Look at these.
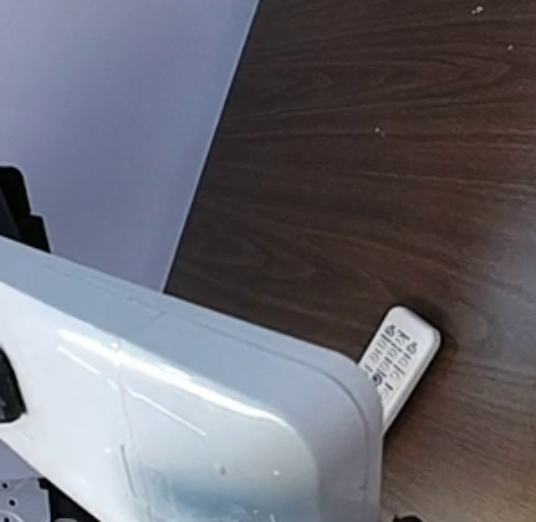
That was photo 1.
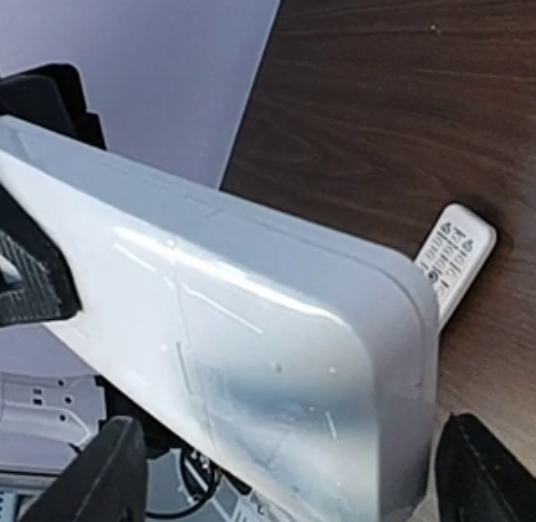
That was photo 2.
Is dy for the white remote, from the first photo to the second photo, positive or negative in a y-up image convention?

Positive.

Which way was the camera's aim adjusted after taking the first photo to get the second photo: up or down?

Down.

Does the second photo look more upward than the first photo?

No.

